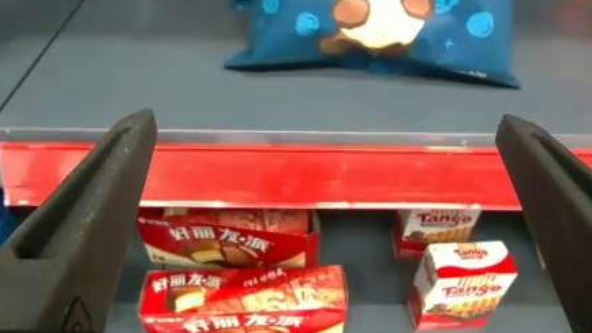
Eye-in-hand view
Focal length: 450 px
Operator: Depth of the point at (242,89) from the viewer? Roughly is fine.
Robot: Roughly 311 mm
Operator: Report the depth value at the point at (371,272). Roughly is fine.
Robot: Roughly 642 mm
Operator: Please tell me the depth of the point at (141,257) as seen from the camera. Roughly is fine.
Robot: Roughly 667 mm
Operator: If I'm looking through this camera, how far away is the point at (303,81)? Roughly is fine.
Robot: Roughly 316 mm
Operator: Which is closer: the point at (208,41), the point at (345,175)?
Robot: The point at (345,175)
Operator: I want to know how far the point at (86,98) is from the camera. Roughly is fine.
Robot: Roughly 304 mm
Operator: Taking depth into account, what's the distance between the point at (371,272) and the point at (86,98)? Roughly is fine.
Robot: Roughly 463 mm
